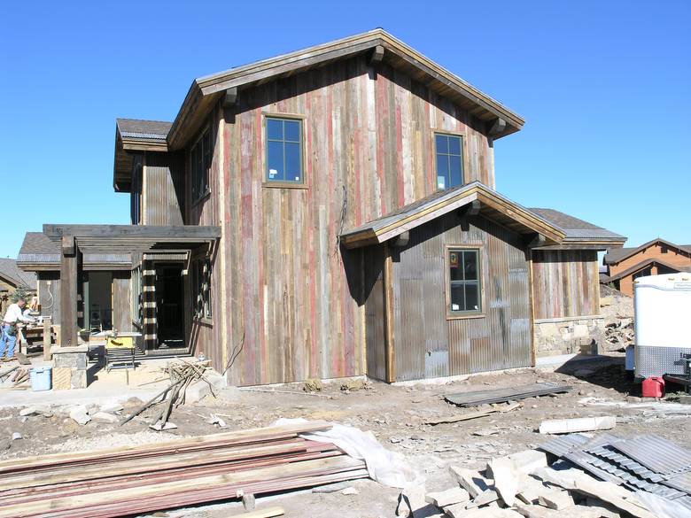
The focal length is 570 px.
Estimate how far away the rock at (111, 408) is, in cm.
907.4
